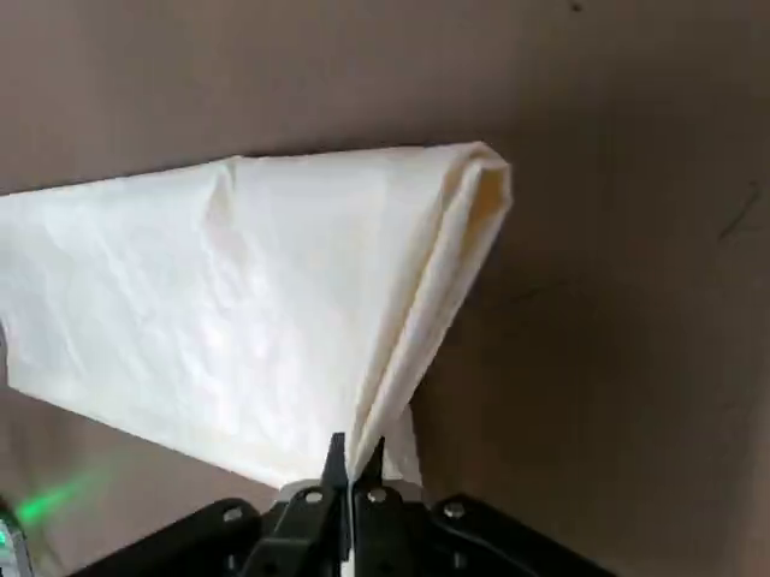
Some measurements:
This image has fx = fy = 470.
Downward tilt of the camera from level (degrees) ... 53
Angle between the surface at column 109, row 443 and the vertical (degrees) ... 90
